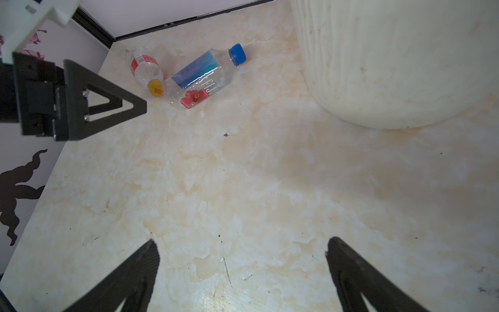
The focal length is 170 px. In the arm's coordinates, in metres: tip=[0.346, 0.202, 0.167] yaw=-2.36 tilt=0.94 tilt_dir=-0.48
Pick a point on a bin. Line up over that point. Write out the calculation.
Bin: pixel (391, 67)
Going straight down, the gripper lands at: (288, 239)
Offset right in the picture ≈ 0.107 m
Offset up in the picture ≈ 0.116 m
Picture right, in the arm's axes = (cos(yaw), sin(yaw)) = (cos(-2.36), sin(-2.36)) = (-0.710, -0.704)
Picture up, in the arm's axes = (-sin(yaw), cos(yaw)) = (0.704, -0.710)
Move = offset right × picture right + offset up × picture up = 0.107 × (-0.710, -0.704) + 0.116 × (0.704, -0.710) = (0.006, -0.158) m
New position = tip + move = (0.346, 0.202) + (0.006, -0.158) = (0.352, 0.044) m
Length of the move = √(0.006² + (-0.158)²) = 0.158 m
Lined up before the move (within 0.02 m)? 0.158 ≥ 0.02, so no
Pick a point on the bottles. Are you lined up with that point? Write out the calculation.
Bottles: pixel (199, 78)
Going straight down, the gripper lands at: (288, 239)
Offset right in the picture ≈ -0.130 m
Offset up in the picture ≈ 0.252 m
Picture right, in the arm's axes = (cos(yaw), sin(yaw)) = (cos(-2.36), sin(-2.36)) = (-0.710, -0.704)
Picture up, in the arm's axes = (-sin(yaw), cos(yaw)) = (0.704, -0.710)
Move = offset right × picture right + offset up × picture up = -0.130 × (-0.710, -0.704) + 0.252 × (0.704, -0.710) = (0.270, -0.087) m
New position = tip + move = (0.346, 0.202) + (0.270, -0.087) = (0.616, 0.115) m
Length of the move = √(0.270² + (-0.087)²) = 0.284 m
Lined up (within 0.02 m)? 0.284 ≥ 0.02, so no
